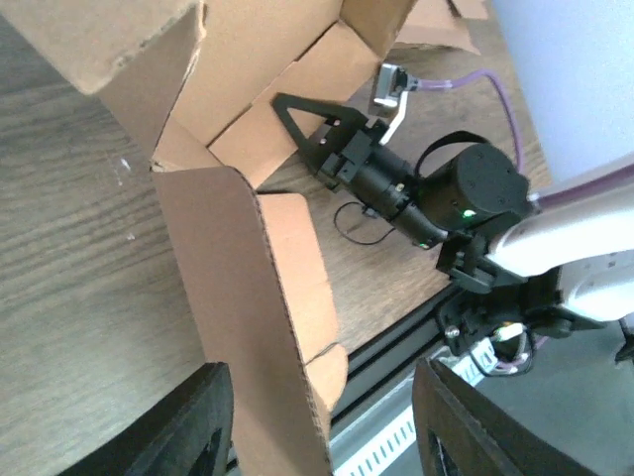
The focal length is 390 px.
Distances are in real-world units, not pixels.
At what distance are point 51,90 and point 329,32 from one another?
244mm

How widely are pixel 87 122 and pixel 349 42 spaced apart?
243 millimetres

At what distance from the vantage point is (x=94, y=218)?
12.52 inches

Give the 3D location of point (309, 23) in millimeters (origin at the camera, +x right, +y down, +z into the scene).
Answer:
(-10, -186, 329)

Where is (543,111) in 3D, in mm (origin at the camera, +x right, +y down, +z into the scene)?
(388, -226, 671)

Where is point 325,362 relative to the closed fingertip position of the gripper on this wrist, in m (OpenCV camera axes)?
(0.004, 0.092, 0.312)

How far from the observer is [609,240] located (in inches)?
10.89

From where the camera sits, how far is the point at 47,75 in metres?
0.312

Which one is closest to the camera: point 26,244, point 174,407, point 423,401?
point 174,407

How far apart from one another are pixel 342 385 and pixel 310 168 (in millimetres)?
230

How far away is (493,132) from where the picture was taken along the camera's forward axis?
1.923 feet

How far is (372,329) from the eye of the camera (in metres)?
0.443

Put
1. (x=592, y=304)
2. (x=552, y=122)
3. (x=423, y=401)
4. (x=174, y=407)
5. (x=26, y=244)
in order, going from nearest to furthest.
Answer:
(x=174, y=407), (x=423, y=401), (x=26, y=244), (x=592, y=304), (x=552, y=122)

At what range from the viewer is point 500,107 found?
602 millimetres

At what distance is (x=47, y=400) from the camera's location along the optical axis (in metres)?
0.291

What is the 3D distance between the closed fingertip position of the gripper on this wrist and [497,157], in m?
0.267

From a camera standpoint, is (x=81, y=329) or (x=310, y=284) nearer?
(x=81, y=329)

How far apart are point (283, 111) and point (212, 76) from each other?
87 millimetres

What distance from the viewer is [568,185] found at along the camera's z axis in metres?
0.287

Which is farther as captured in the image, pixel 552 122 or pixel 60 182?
pixel 552 122

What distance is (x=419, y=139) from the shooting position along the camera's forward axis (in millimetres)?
509

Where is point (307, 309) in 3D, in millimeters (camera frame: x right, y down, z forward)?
(-14, 71, 403)

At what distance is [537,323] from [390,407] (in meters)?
0.189

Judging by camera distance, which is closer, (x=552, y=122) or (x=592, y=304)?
(x=592, y=304)

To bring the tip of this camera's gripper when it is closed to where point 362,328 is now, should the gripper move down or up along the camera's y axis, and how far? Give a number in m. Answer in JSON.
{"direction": "down", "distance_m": 0.063}

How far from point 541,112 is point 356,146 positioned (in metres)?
0.512

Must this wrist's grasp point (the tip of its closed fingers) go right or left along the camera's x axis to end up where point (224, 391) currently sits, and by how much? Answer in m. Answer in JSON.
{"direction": "left", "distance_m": 0.024}
